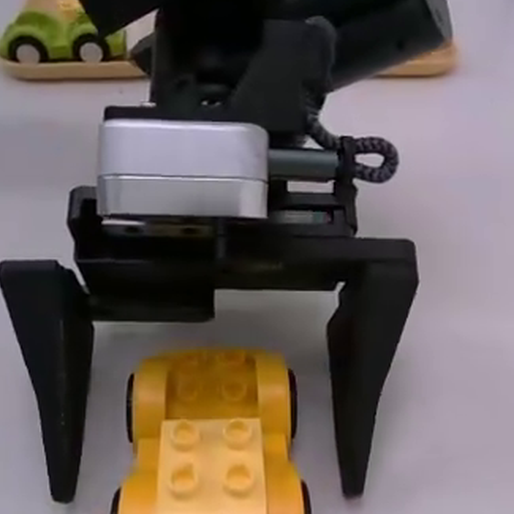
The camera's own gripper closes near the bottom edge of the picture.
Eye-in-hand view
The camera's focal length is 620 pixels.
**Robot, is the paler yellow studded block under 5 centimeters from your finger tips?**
no

